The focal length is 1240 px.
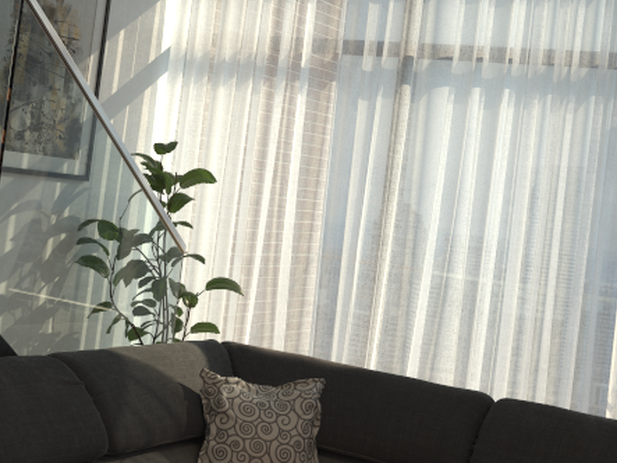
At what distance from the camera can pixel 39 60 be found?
3484mm

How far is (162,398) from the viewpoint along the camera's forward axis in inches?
142

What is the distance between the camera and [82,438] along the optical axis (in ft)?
10.5

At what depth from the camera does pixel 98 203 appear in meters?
3.84

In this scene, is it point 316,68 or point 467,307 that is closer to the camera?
point 467,307

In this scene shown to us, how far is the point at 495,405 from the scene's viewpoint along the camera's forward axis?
3789 millimetres

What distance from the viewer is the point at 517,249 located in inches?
210

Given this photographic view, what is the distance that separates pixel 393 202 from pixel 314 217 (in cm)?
40

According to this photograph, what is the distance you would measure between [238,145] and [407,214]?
0.91 meters

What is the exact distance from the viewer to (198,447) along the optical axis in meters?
3.79

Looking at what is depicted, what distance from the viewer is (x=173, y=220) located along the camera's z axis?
6.04 m

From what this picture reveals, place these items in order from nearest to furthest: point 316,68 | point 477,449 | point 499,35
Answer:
point 477,449
point 499,35
point 316,68

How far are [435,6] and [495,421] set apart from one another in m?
2.43

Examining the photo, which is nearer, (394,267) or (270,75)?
(394,267)

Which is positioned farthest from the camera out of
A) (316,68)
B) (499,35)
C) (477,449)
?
(316,68)

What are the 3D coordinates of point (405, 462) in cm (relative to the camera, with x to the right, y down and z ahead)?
(28, 67, 373)

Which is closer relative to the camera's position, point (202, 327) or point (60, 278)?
point (60, 278)

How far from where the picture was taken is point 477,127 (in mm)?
5387

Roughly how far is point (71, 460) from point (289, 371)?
1.04 meters

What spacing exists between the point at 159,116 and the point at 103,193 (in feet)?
7.83

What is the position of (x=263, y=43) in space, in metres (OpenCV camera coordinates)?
(-0.21, -0.89, 5.81)

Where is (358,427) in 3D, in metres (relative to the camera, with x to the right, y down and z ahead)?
(0.14, 0.58, 3.82)

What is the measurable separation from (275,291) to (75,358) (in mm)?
2504
